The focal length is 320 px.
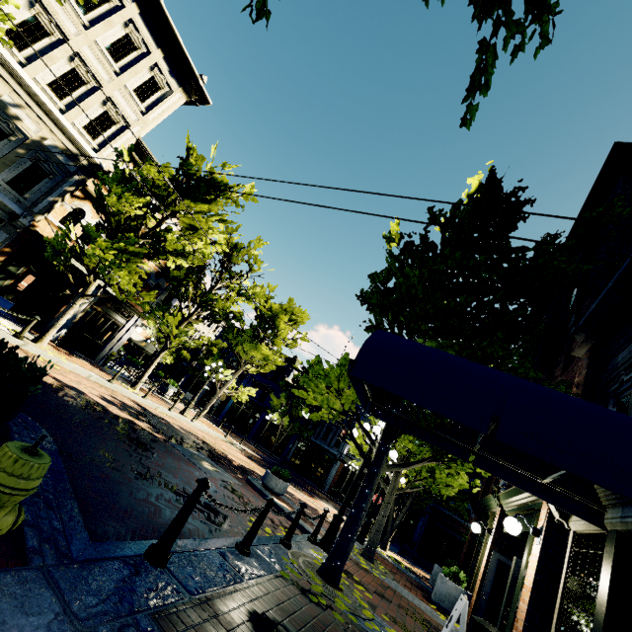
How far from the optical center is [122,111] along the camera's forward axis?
1429 centimetres

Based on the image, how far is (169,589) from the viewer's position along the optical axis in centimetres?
304

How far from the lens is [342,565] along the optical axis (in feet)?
19.9

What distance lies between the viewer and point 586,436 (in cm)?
361

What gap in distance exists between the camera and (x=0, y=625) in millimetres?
1831

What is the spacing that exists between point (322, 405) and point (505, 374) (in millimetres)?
3553

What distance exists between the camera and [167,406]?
60.0ft

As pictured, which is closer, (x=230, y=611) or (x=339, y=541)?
(x=230, y=611)

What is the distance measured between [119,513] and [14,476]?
3.37m

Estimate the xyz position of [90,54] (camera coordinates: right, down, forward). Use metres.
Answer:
(-9.16, -10.60, 12.83)

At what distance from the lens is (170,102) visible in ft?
52.0

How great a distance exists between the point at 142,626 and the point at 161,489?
12.5ft

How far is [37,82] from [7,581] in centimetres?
1670

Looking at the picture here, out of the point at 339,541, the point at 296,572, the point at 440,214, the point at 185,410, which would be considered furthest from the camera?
the point at 185,410

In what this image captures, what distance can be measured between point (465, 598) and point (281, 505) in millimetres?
5895

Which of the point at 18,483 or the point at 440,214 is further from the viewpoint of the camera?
the point at 440,214

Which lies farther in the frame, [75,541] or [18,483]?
[75,541]

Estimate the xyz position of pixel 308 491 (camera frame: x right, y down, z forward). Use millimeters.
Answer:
(-529, 12515, 22562)

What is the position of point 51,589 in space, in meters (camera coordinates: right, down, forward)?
(-1.89, 1.96, 2.26)

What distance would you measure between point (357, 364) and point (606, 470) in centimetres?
301

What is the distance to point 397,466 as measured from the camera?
269 inches

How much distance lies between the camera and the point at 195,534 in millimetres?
4883

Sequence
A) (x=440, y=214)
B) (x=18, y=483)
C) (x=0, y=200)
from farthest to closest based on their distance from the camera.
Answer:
(x=0, y=200), (x=440, y=214), (x=18, y=483)
